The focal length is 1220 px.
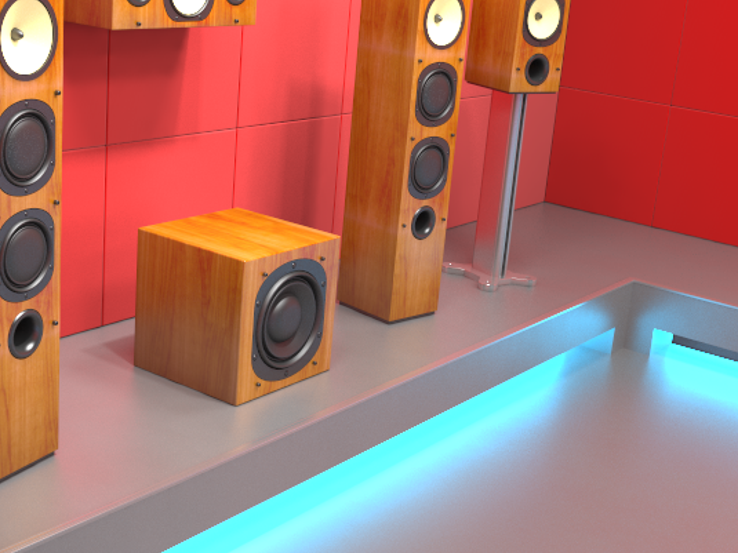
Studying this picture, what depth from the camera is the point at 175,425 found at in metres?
2.76

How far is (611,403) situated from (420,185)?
0.95 m

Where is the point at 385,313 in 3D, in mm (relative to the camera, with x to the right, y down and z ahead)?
(48, 108, 3547)

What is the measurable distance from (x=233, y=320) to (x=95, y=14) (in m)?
0.77

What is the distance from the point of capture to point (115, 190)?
3247 mm

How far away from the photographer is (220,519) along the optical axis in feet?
8.68

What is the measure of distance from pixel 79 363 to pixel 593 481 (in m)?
1.37

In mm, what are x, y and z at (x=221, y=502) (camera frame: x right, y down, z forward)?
(-318, 488, 2635)

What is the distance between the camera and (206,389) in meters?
2.94

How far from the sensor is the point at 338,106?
3.95m

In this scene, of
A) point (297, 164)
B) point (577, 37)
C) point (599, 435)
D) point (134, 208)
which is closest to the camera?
point (134, 208)

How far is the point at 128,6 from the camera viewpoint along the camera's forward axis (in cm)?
283

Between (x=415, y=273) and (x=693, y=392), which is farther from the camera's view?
(x=693, y=392)

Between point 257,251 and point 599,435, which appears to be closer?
point 257,251

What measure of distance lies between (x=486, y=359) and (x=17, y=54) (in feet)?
5.57

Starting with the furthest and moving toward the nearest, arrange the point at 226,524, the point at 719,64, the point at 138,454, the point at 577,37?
the point at 577,37, the point at 719,64, the point at 226,524, the point at 138,454

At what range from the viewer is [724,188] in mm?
4797

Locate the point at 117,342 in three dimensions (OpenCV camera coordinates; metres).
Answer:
(-0.66, 0.17, 3.23)

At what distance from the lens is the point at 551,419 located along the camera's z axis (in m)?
3.62

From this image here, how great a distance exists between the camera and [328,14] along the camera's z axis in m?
3.79

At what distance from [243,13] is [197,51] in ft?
0.91

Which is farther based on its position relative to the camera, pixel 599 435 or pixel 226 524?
pixel 599 435

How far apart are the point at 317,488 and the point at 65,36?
128cm
